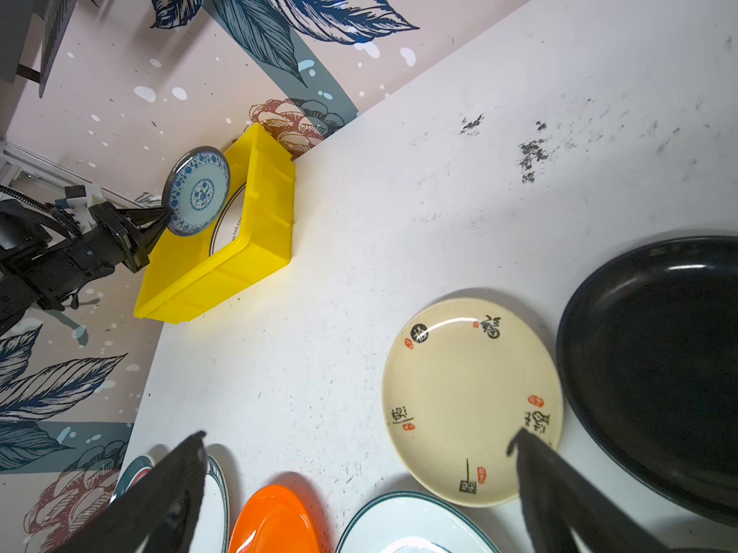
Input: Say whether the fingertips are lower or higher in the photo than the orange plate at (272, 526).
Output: higher
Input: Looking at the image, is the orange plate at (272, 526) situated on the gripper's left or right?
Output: left
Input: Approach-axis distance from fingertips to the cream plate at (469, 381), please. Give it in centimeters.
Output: 14.0 cm
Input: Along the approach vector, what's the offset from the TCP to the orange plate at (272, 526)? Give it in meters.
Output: 0.127 m
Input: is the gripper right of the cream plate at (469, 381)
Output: no
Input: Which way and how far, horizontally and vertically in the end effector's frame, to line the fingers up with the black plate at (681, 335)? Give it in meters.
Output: right: 0.208 m, down: 0.036 m
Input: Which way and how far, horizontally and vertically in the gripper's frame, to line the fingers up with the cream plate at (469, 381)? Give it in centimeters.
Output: right: 9.6 cm, down: 11.5 cm
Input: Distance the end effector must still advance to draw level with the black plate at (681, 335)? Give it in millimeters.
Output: 97 mm
